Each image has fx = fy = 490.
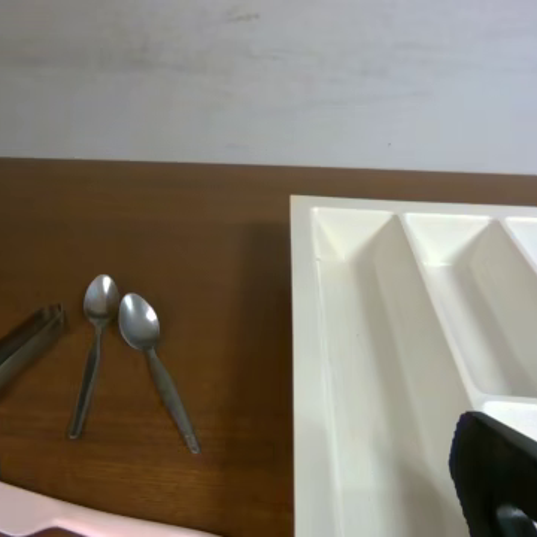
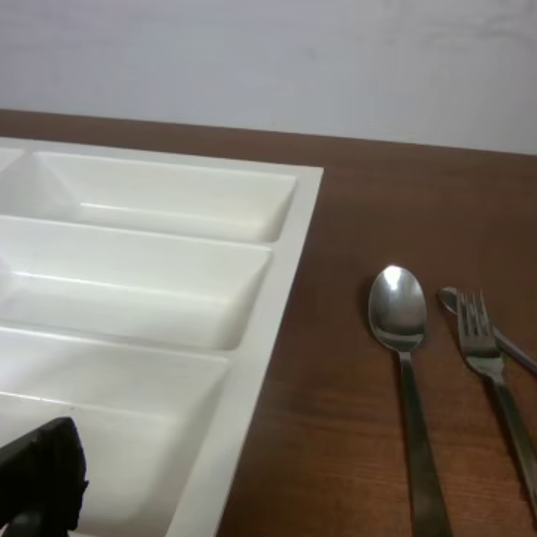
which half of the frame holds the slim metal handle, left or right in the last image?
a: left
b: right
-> b
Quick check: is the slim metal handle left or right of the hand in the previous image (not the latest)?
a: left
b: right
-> a
